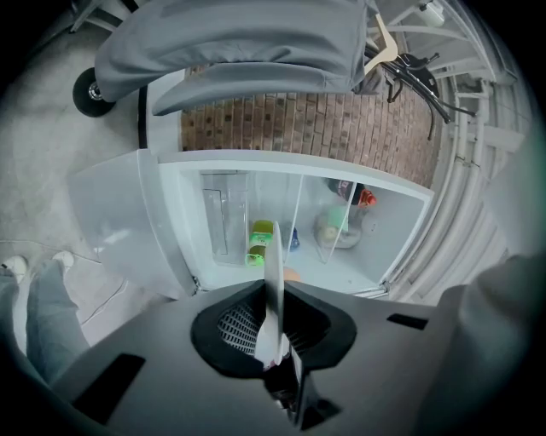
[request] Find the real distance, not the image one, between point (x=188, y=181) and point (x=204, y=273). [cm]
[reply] Between point (x=188, y=181) and point (x=204, y=273), the distance is 32.8 centimetres.
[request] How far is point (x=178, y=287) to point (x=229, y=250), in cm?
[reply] Measured in 3D, the distance from point (x=178, y=287) to point (x=229, y=250) is 22.1 centimetres.
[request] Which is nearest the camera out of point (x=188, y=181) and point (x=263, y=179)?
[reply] For point (x=188, y=181) versus point (x=263, y=179), closer to the camera is point (x=188, y=181).
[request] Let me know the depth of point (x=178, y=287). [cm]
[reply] The distance from the camera to point (x=178, y=287) is 33.0 centimetres.
